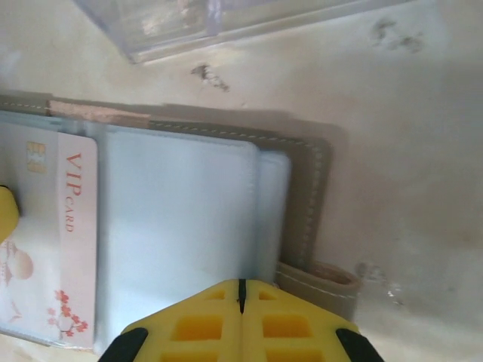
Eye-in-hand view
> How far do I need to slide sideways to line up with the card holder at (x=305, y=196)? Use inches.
0.8 in right
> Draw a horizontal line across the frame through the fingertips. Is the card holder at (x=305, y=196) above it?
yes
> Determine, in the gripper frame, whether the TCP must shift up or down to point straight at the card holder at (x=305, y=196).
up
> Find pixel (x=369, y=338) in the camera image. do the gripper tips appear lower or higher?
higher
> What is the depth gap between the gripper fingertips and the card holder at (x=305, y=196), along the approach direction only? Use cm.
1.5 cm
